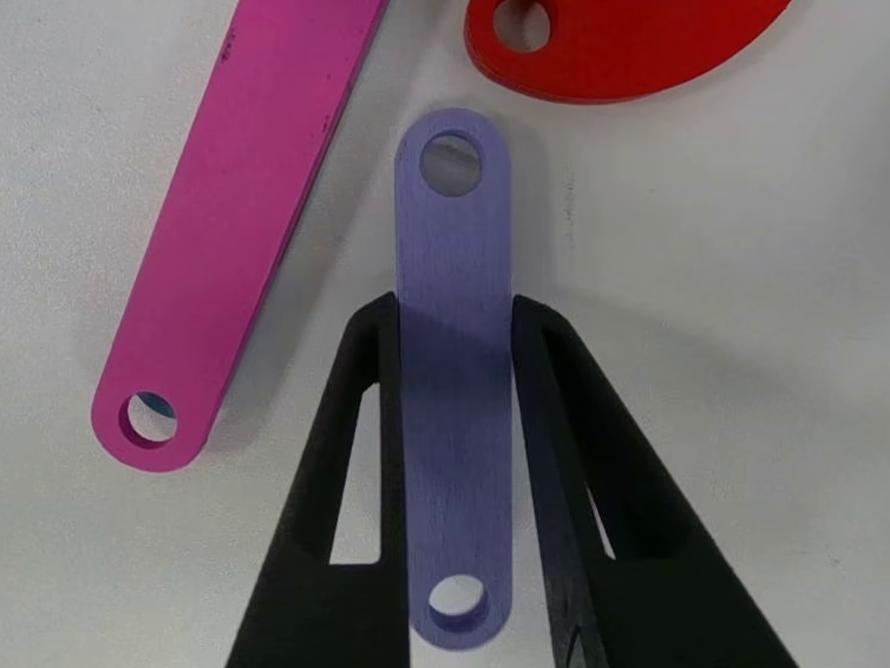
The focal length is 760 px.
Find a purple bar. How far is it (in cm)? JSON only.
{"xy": [453, 288], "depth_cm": 11.8}
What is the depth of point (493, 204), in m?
0.117
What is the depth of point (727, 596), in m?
0.073
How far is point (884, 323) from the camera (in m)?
0.130
